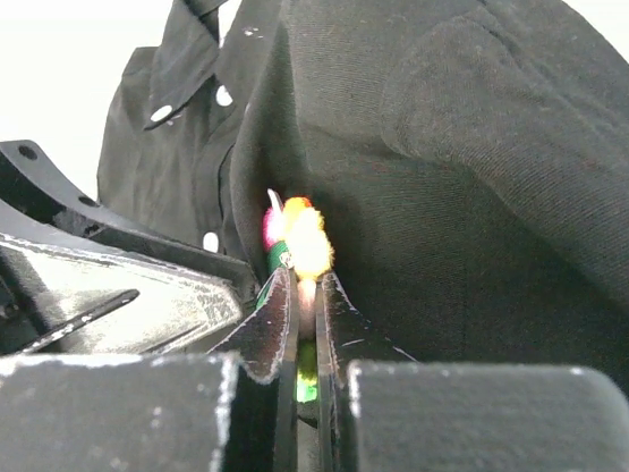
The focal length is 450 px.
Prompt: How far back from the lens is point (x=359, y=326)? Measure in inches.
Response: 3.7 inches

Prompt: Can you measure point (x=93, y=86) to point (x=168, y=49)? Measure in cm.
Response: 19.3 centimetres

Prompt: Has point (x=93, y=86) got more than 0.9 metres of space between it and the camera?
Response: no

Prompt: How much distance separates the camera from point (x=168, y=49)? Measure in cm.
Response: 27.1 centimetres

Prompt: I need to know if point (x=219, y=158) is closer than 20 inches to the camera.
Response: yes

